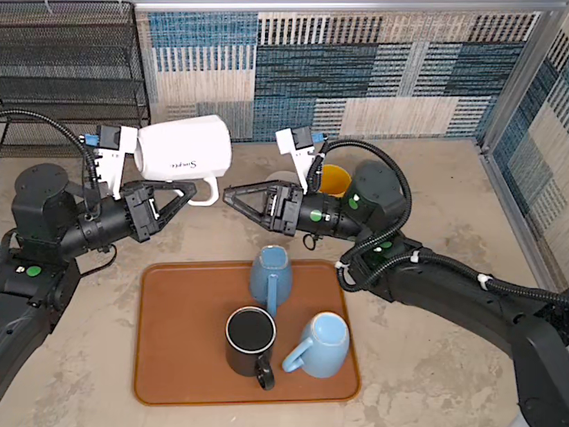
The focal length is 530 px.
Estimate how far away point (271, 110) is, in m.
1.210
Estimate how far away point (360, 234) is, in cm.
66.8
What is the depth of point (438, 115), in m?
1.226
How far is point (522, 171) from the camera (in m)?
1.158
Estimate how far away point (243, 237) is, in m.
1.074
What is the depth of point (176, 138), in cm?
67.4
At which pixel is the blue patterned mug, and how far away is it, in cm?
(272, 279), 91.1 cm
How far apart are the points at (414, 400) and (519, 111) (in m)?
0.686
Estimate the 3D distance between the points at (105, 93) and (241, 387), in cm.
68.1
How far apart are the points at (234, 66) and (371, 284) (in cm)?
61.3
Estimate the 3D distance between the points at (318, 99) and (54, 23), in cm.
58.2
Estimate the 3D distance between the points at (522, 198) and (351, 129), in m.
0.403
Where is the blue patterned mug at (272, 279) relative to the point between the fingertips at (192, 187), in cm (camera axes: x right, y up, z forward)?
12.9, -15.6, 21.0
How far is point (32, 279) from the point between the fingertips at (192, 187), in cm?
23.6
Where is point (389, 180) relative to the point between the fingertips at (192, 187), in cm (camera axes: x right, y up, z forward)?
24.5, 0.8, -5.7
